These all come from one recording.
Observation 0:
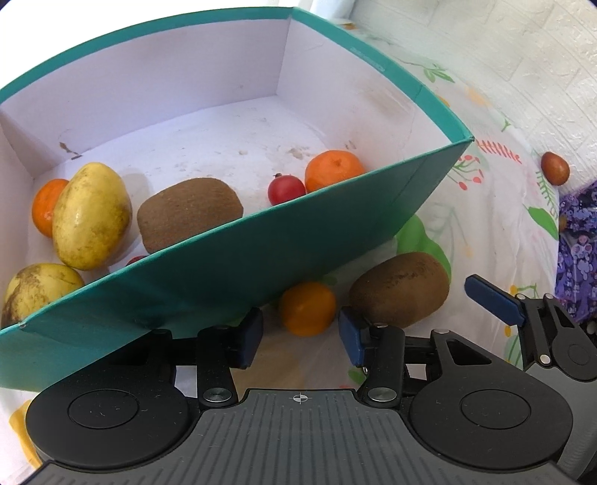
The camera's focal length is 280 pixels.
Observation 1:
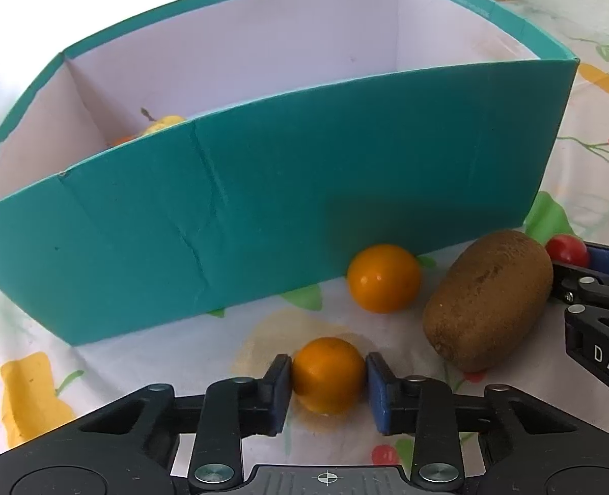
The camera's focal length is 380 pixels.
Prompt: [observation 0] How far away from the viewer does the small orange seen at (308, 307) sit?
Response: About 15.0 centimetres from the camera.

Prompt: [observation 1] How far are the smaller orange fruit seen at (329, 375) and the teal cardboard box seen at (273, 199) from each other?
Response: Looks like 6.7 centimetres.

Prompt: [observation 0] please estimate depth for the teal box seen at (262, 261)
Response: Its depth is about 10.2 centimetres.

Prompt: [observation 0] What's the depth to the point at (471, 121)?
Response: 37.0 centimetres.

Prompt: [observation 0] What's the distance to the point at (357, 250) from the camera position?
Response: I'd estimate 17.5 centimetres.

